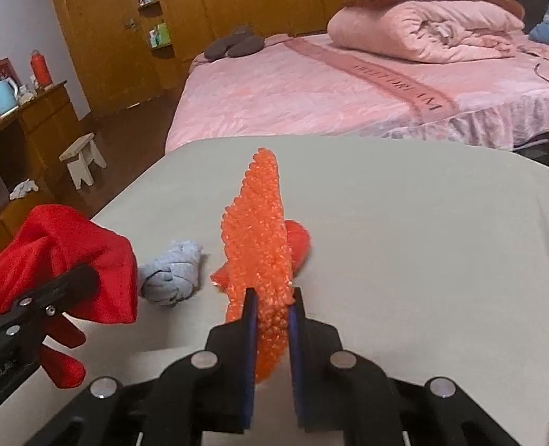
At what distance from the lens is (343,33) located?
3.936 feet

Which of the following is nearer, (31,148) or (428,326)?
(428,326)

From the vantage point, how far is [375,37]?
986mm

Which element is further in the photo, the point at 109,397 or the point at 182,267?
the point at 182,267

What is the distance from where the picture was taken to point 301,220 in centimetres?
32.9

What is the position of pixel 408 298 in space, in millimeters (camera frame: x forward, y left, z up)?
(230, -104, -58)

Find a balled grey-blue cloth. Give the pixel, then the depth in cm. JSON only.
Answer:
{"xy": [171, 272], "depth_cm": 25.6}

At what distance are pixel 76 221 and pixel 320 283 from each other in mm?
189

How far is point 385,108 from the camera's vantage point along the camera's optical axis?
27.24 inches

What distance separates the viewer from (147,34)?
2.75 metres

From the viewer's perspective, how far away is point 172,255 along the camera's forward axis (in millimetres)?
266

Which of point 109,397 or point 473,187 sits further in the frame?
point 473,187

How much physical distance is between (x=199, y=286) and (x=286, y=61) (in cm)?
119.7

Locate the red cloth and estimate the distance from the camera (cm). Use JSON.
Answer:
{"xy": [59, 259], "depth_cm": 15.4}

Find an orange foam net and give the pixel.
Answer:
[258, 239]

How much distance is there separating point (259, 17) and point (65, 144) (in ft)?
6.94

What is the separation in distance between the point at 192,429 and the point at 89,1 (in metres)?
4.13

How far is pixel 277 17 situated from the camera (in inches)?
106.94

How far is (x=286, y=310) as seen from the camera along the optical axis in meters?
0.12

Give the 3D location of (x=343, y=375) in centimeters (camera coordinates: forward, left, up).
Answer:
(7.1, -1.7, -3.7)

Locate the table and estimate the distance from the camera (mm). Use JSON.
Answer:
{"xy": [429, 270], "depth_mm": 245}

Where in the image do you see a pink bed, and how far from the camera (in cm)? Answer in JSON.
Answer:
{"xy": [377, 84], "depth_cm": 81.1}
